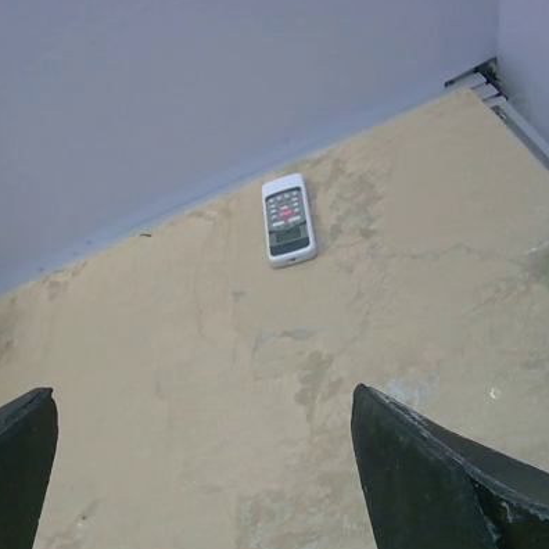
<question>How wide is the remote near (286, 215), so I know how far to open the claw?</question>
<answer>Something like 2.1 in.</answer>
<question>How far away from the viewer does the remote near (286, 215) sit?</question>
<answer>I'd say 24.8 in.</answer>
